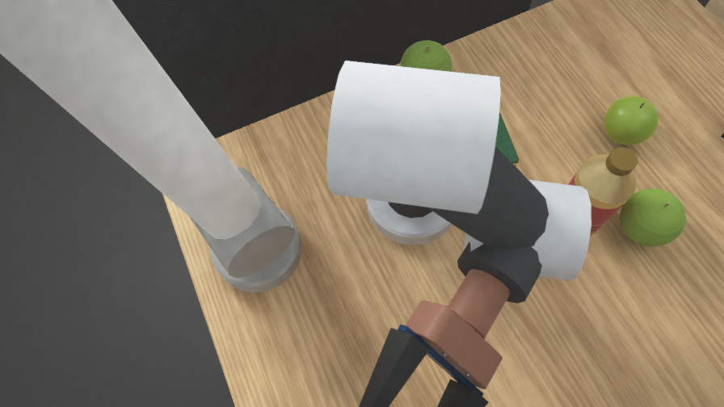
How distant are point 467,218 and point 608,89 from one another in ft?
1.710

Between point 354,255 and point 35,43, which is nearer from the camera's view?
point 35,43

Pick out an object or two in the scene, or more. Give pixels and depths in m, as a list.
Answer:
- bottle [607, 183]: 0.600 m

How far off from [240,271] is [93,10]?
370 mm

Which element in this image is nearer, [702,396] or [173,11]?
[702,396]

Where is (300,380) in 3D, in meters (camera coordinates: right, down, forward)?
(-0.077, 0.220, 0.647)

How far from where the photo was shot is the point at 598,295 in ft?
2.215

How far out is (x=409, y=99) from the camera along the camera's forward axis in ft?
1.104

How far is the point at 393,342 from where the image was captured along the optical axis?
470mm

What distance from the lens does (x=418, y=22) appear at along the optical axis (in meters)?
1.195

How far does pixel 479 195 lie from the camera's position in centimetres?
34.6

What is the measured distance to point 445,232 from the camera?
716 millimetres

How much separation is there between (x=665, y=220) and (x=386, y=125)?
1.570ft

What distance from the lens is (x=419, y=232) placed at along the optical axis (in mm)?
686

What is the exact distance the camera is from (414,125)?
1.092 ft

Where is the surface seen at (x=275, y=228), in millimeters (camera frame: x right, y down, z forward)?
(-97, 29, 588)

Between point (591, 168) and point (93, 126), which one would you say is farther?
point (591, 168)

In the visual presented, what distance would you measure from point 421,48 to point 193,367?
1.238 meters
